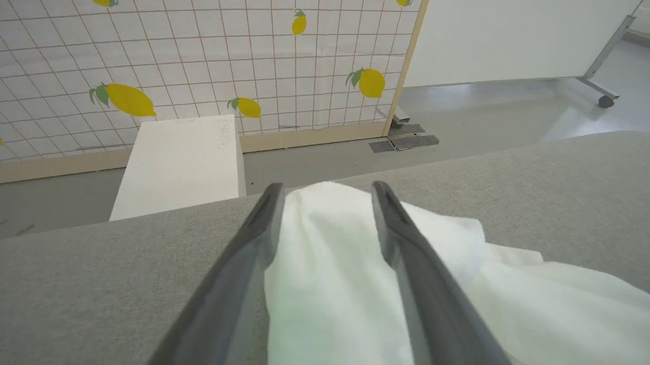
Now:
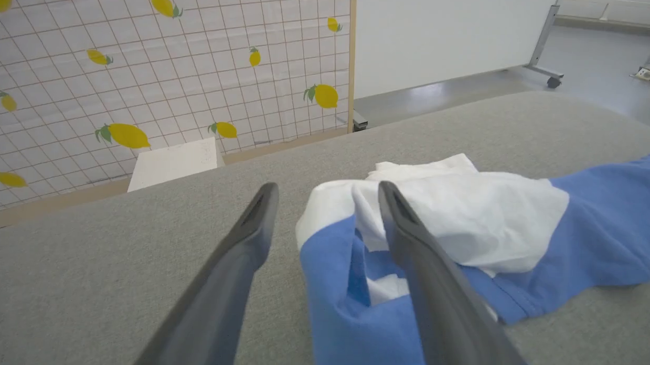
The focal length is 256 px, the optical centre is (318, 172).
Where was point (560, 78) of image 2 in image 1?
[614, 99]
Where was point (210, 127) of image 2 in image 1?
[230, 102]
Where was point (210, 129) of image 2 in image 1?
[230, 105]
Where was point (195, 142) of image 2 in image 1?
[211, 118]
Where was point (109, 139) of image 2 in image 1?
[106, 101]
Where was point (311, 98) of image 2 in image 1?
[355, 83]
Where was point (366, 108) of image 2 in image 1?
[404, 99]
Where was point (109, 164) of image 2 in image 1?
[105, 131]
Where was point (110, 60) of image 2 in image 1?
[114, 1]
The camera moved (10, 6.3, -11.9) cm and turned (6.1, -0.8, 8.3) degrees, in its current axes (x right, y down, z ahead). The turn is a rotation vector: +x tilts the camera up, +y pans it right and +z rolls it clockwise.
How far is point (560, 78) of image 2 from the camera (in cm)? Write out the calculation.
In image 1: (614, 99)
Lens distortion: too large to triangulate
Depth ≈ 120.9 cm
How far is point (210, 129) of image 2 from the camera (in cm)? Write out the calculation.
In image 1: (230, 105)
Lens distortion: small
Corrected for the turn = (230, 105) rotated by (-6.1, 0.8, -8.3) degrees = (229, 146)
Parallax in x = 229 - 210 = 19 px
Pixels from centre = 229 - 318 = -89 px
Depth = (focal length × move right - pixels from centre × move ahead) / parallax = (256 × 10 - (-89) × (-11.9)) / 19 = (2560 - 1059.1) / 19 = 1500.9 / 19 = 79.0 cm
